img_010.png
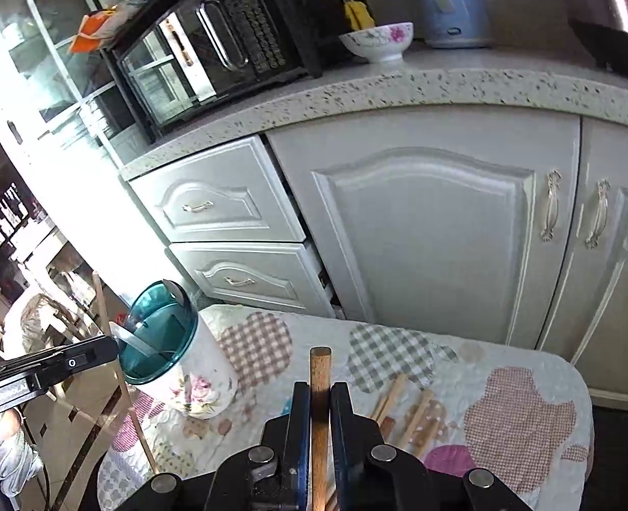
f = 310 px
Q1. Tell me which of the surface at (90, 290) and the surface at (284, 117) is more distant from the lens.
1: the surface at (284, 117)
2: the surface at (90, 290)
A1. 2

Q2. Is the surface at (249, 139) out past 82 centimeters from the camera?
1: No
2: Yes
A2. 1

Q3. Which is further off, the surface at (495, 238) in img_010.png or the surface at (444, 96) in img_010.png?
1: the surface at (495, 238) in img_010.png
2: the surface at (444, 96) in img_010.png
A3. 1

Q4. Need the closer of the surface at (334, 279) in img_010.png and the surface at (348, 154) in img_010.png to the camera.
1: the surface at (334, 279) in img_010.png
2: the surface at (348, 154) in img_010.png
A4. 2

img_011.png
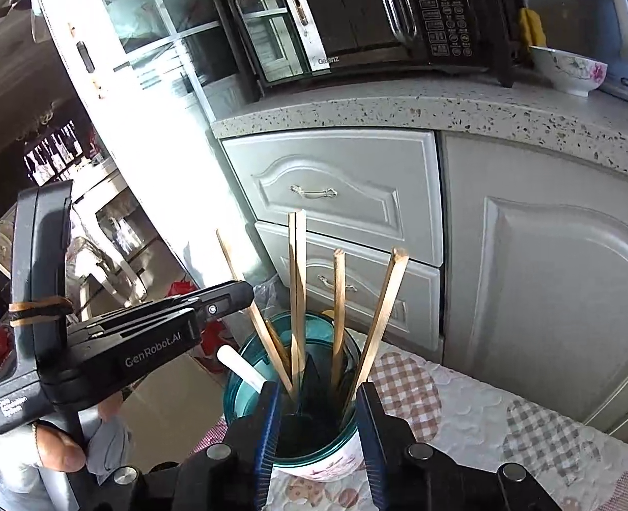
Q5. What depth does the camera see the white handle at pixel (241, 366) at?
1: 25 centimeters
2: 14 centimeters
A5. 1

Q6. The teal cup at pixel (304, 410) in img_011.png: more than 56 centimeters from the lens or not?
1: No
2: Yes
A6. 1

